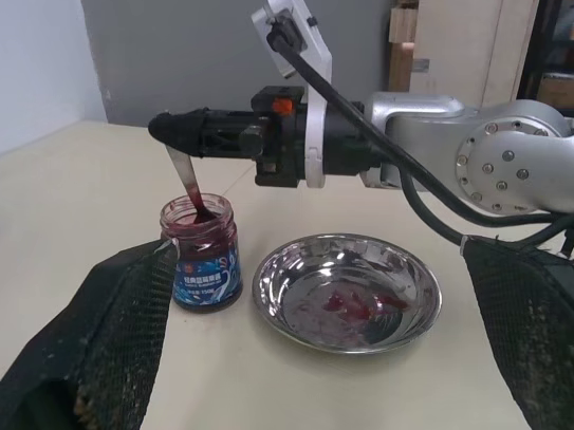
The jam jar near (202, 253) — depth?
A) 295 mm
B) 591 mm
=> A
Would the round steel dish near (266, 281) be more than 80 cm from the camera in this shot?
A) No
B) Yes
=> A
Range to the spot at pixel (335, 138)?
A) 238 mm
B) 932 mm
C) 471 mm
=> A
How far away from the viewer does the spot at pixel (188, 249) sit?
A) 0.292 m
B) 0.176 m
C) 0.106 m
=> A
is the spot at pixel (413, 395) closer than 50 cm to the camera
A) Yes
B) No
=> A
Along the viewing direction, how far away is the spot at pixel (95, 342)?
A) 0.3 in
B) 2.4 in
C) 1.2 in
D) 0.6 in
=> B
